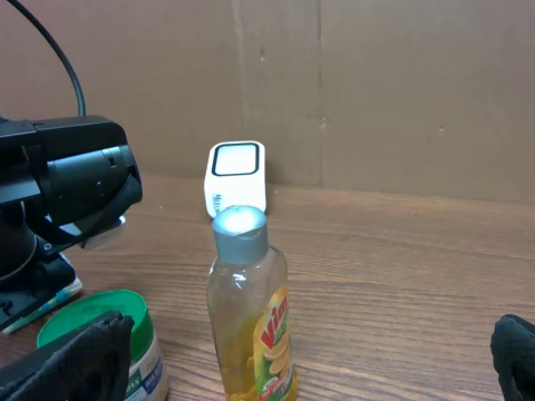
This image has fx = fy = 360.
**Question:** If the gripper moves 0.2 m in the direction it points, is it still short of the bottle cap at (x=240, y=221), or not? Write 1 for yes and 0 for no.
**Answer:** 0

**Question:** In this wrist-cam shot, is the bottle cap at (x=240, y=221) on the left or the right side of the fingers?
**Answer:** left

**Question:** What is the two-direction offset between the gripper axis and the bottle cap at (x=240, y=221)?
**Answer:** 0.046 m left / 0.026 m down

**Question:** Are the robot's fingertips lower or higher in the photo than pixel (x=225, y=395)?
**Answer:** higher

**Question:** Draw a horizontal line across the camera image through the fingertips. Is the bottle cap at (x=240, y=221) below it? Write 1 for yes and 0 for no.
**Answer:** 0

